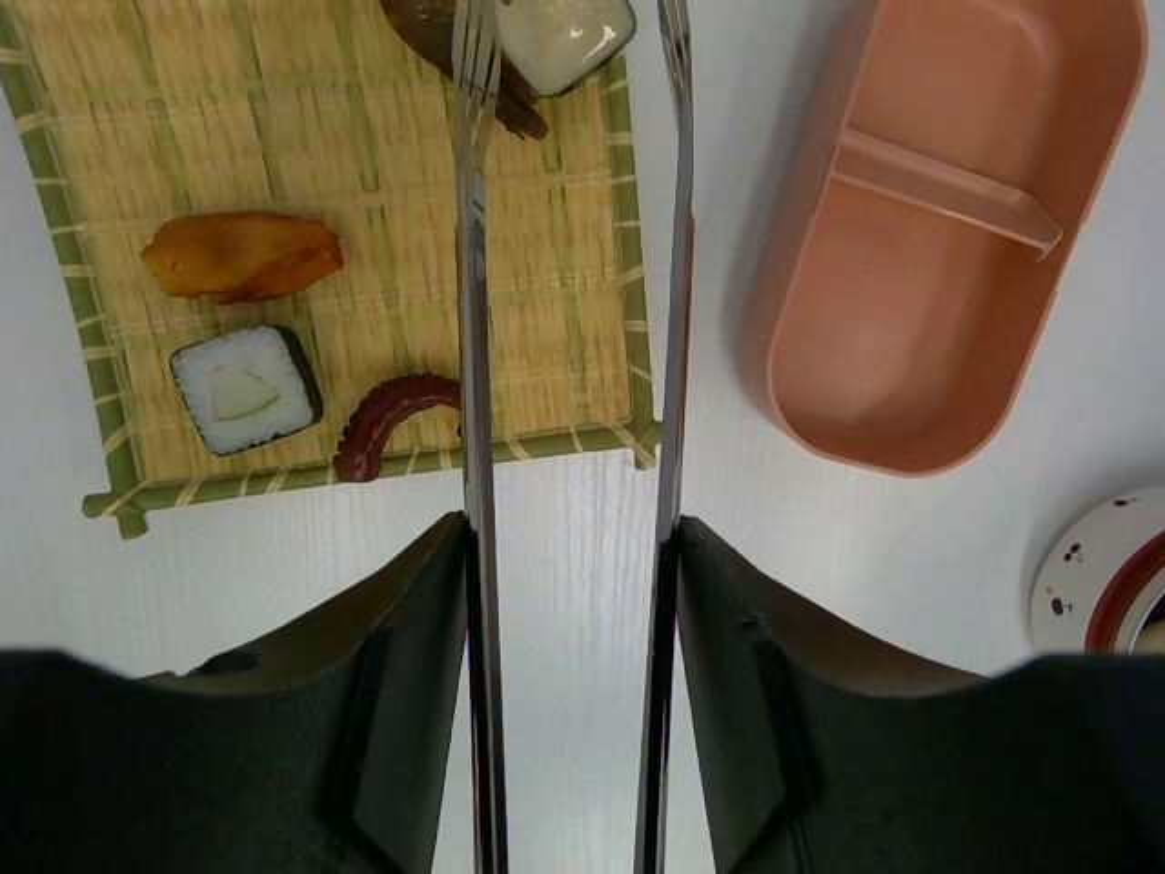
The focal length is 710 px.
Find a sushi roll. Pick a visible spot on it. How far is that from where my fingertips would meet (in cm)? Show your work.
Where the fingertips would meet: at (576, 535), depth ≈ 14.9 cm
Sushi roll: at (248, 386), depth ≈ 25.2 cm
Forward = object depth - fingertip depth = 25.2 - 14.9 = 10.3 cm
Right of the fingertips ≈ -11.8 cm
Down from the fingertips ≈ -4.0 cm
Distance = sqrt(forward^2 + right^2 + down^2) = sqrt(10.3^2 + (-11.8)^2 + (-4.0)^2) = 16.2 cm
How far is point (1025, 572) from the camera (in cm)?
34.1
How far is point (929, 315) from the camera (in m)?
0.30
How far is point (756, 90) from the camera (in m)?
0.27
